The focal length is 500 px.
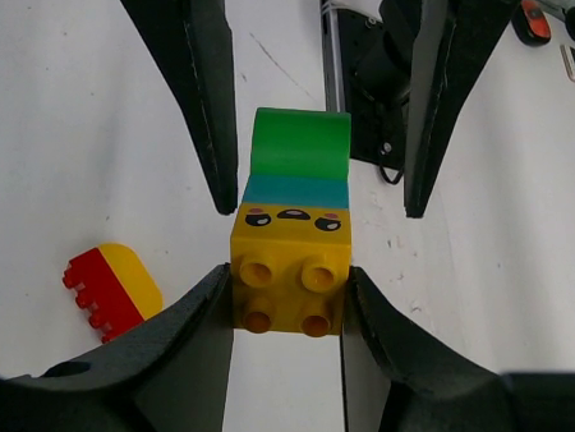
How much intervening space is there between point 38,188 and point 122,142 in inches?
2.85

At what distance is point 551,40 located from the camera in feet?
2.684

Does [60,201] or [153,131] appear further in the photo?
[153,131]

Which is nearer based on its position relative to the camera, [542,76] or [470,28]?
[470,28]

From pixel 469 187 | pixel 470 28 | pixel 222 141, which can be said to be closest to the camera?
pixel 470 28

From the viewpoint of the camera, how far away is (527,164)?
0.652 metres

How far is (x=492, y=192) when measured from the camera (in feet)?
1.965

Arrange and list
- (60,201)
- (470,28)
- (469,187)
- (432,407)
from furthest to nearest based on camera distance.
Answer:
(469,187) → (60,201) → (470,28) → (432,407)

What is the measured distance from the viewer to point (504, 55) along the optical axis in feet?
2.390

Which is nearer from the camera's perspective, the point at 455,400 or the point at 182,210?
the point at 455,400

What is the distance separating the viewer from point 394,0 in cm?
44.1

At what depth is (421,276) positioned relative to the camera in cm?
48.7

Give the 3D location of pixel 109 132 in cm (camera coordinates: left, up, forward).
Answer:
(14.0, 6.6, 39.9)

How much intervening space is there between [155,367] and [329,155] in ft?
0.324

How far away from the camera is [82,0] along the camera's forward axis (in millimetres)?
433

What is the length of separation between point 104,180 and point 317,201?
28.0 cm

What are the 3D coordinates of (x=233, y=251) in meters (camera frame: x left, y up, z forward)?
(0.014, -0.009, 0.130)

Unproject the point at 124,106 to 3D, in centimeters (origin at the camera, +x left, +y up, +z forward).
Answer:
(13.3, 9.0, 41.4)

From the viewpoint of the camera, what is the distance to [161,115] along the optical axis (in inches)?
16.79

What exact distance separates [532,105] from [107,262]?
0.639m

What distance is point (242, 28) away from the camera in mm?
505

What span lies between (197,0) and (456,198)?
1.606 feet

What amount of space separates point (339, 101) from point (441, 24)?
0.401 m
